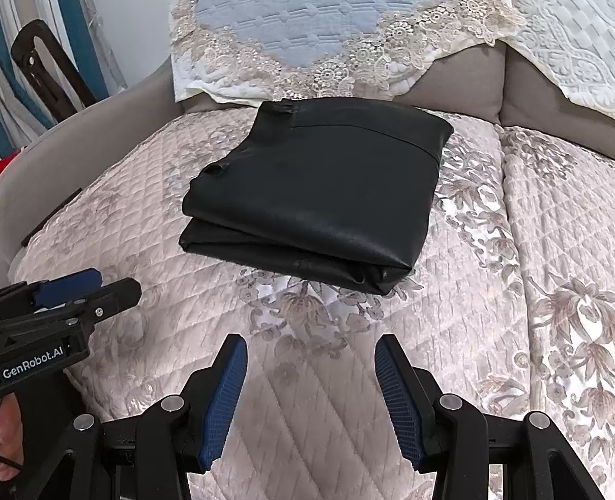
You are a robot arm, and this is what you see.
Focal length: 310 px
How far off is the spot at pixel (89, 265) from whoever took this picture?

30.4 centimeters.

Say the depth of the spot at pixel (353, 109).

31.8 centimeters.

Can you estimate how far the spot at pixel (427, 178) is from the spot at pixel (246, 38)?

50.1 centimeters.

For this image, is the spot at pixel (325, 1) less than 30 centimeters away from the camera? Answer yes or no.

No.

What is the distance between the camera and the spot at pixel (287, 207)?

23.3 centimeters.

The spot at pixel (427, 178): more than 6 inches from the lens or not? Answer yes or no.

Yes.

